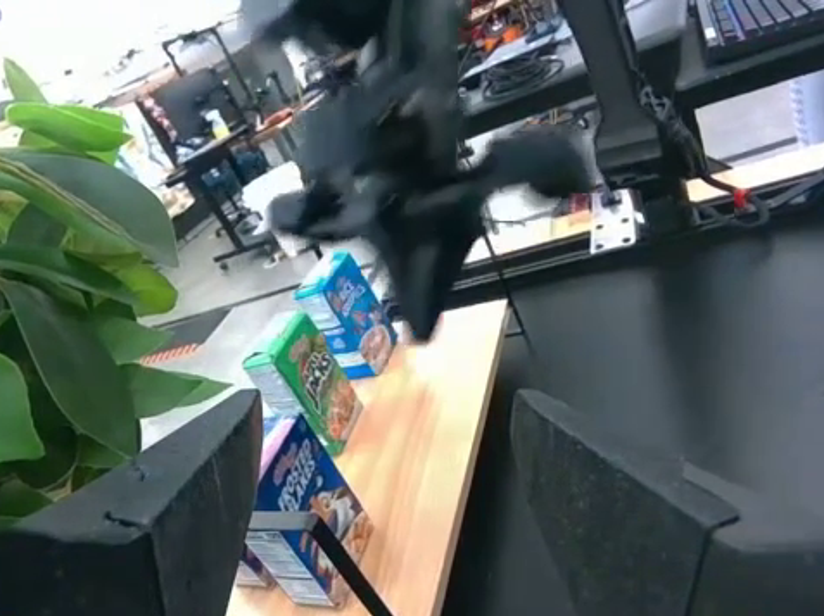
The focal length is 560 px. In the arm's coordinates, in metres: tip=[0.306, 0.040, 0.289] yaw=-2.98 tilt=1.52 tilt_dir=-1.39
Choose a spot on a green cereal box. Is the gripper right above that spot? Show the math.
Green cereal box: pixel (292, 370)
Going straight down, the gripper lands: below the picture
Offset right in the picture ≈ -0.122 m
Offset up in the picture ≈ 0.345 m
Picture right, in the arm's axes = (cos(yaw), sin(yaw)) = (cos(-2.98), sin(-2.98)) = (-0.987, -0.161)
Picture up, in the arm's axes = (-sin(yaw), cos(yaw)) = (0.161, -0.987)
Move = offset right × picture right + offset up × picture up = -0.122 × (-0.987, -0.161) + 0.345 × (0.161, -0.987) = (0.176, -0.321) m
Goal = tip + move = (0.306, 0.040) + (0.176, -0.321) = (0.482, -0.281) m
Length of the move = √(0.176² + (-0.321)²) = 0.366 m
Lined up (within 0.02 m)? 0.366 ≥ 0.02, so no
